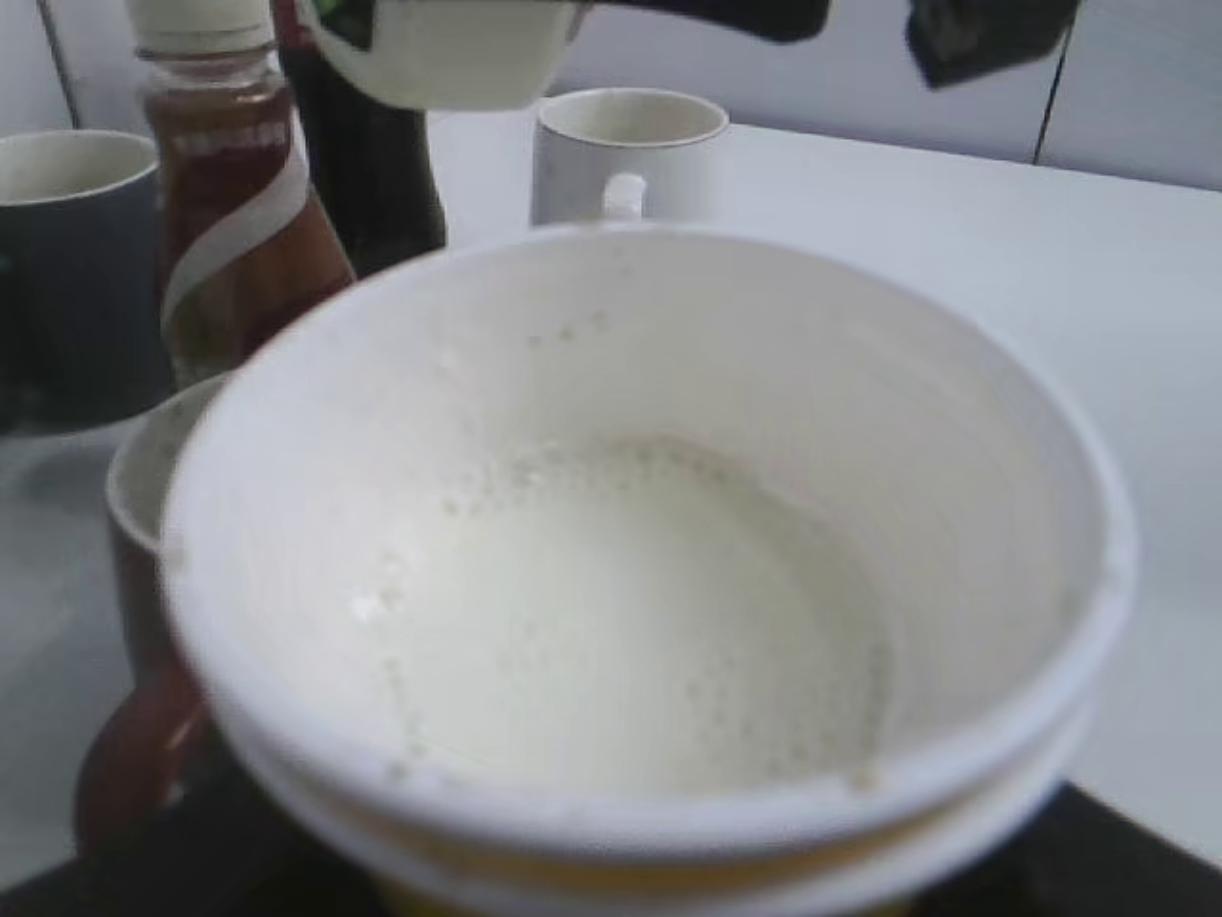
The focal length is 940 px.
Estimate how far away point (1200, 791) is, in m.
0.224
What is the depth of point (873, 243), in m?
0.516
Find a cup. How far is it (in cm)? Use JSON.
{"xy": [634, 151], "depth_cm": 37.6}
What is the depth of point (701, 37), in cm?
72.3
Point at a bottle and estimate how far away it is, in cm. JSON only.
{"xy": [252, 256], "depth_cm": 25.4}
